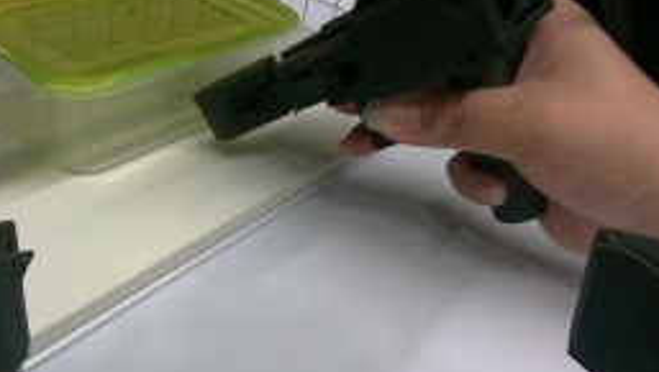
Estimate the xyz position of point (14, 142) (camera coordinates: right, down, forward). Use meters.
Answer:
(-0.141, -0.020, 0.233)

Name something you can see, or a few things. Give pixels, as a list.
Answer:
- clear plastic container (88, 111)

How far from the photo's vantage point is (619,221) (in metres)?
0.215

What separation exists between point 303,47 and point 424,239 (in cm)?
10.8

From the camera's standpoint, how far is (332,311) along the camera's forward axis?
0.720 feet

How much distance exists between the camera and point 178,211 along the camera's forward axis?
0.223 meters

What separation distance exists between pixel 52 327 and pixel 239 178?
0.366 feet

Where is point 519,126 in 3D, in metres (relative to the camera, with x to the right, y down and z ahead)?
(0.064, -0.020, 0.205)

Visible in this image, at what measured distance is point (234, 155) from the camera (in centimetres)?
26.7

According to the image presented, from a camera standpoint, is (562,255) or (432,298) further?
(562,255)

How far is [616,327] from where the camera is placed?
8.8cm

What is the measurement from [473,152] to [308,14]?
274mm

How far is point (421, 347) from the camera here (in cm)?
21.6

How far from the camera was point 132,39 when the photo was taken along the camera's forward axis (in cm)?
30.8

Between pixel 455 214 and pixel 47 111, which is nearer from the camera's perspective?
pixel 47 111

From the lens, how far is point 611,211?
0.213 m

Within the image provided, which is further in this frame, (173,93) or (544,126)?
(173,93)

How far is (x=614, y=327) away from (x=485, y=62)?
128 millimetres
